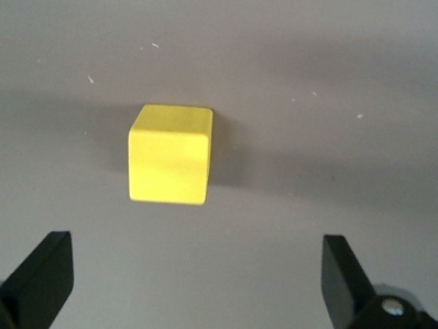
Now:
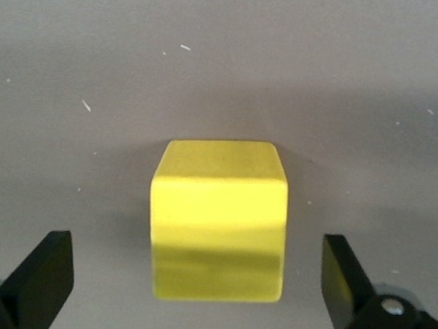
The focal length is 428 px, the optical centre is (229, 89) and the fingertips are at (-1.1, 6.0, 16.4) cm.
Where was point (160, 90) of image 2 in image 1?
[138, 71]
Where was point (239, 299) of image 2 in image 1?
[180, 202]
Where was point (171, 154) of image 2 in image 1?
[143, 114]
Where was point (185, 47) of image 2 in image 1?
[155, 45]
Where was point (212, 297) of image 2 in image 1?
[164, 199]
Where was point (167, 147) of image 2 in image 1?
[142, 110]
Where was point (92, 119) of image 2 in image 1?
[95, 88]
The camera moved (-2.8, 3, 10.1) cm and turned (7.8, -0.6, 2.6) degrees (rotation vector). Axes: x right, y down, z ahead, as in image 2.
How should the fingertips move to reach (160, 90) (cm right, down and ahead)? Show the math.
In image 1: (138, 71)
Lens distortion: small
Corrected for the turn = (138, 71) rotated by (-7.8, 0.6, -2.6) degrees = (143, 133)
Disparity in y = 133 − 90 = 43 px
Pixels from centre = 133 − 89 = 44 px
Depth = (focal length × move down − pixels from centre × move ahead) / disparity = (428 × 3 − 44 × 10.1) / 43 = (1284 − 444.4) / 43 = 839.6 / 43 = 19.5 cm
Right of the camera = (x − centre x) × depth / focal length = (160 − 229) × 19.5 / 428 = -3.1 cm
Down from the camera = (y − centre y) × depth / focal length = (90 − 89) × 19.5 / 428 = 0.0 cm
Offset = (right, down, depth) − fingertips = (-3.1, 0.0, 19.5) − (-1.1, 6.0, 16.4) = (-2.0, -6.0, 3.1) cm
Between the fingers? no
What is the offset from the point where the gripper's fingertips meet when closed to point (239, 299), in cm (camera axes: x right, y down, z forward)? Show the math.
In image 1: (180, 202)
Lens distortion: small
Corrected for the turn = (180, 202) rotated by (-7.8, 0.6, -2.6) degrees = (189, 269)
Disparity in x = 189 − 239 = -50 px
Pixels from centre = 189 − 229 = -40 px
Depth = (focal length × move right − pixels from centre × move ahead) / disparity = (428 × (-2.8) − (-40) × 10.1) / (-50) = (-1198.4 − (-404)) / (-50) = -794.4 / (-50) = 15.9 cm
Right of the camera = (x − centre x) × depth / focal length = (239 − 229) × 15.9 / 428 = 0.4 cm
Down from the camera = (y − centre y) × depth / focal length = (299 − 89) × 15.9 / 428 = 7.8 cm
Offset = (right, down, depth) − fingertips = (0.4, 7.8, 15.9) − (-1.1, 6.0, 16.4) = (1.5, 1.8, -0.5) cm
Between the fingers? no
